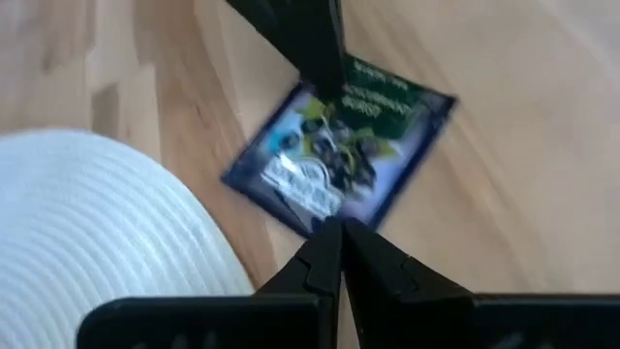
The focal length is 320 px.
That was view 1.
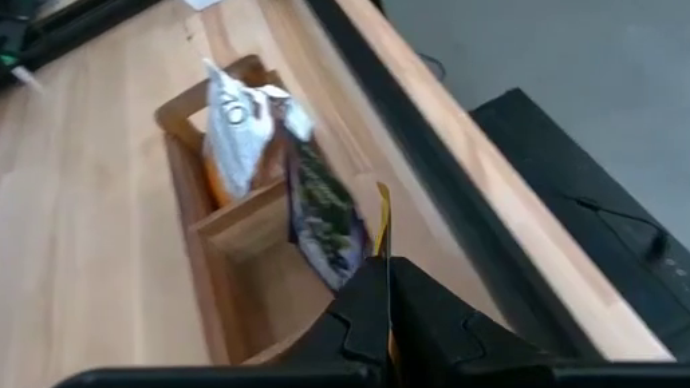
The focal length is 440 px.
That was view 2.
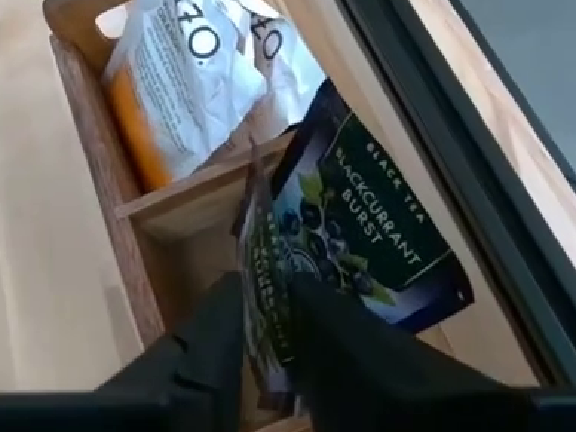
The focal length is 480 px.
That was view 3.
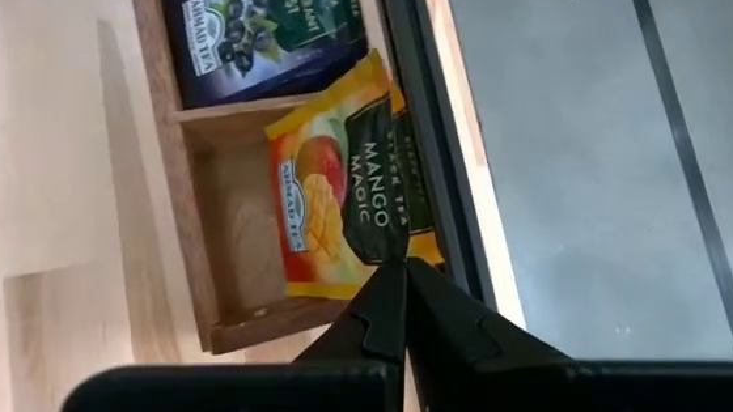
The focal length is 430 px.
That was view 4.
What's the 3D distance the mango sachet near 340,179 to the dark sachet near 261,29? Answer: Best guess: 6.7 centimeters.
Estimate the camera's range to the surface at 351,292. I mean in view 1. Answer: Maybe 9.1 centimeters.
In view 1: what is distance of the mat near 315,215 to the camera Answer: I'd say 10.7 centimeters.
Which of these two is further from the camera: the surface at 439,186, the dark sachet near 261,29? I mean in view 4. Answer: The farther one is the surface at 439,186.
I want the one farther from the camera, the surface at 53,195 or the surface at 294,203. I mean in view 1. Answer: Probably the surface at 53,195.
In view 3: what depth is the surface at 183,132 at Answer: Approximately 15.8 centimeters.
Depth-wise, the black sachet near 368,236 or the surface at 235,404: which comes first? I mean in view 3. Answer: I'd say the surface at 235,404.
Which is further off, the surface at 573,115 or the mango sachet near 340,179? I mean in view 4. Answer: the surface at 573,115
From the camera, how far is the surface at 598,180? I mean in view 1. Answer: It's about 9.3 centimeters away.
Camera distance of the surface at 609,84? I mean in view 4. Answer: Around 132.9 centimeters.
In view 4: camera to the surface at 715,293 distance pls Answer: That's 128.4 centimeters.
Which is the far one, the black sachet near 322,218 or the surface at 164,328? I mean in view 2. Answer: Farther: the surface at 164,328
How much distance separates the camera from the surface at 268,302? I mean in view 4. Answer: 18.3 centimeters from the camera.
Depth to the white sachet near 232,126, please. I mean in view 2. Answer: That's 21.3 centimeters.
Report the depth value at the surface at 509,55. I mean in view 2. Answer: It's about 144.5 centimeters away.
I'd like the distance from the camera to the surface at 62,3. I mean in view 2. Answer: About 58.3 centimeters from the camera.
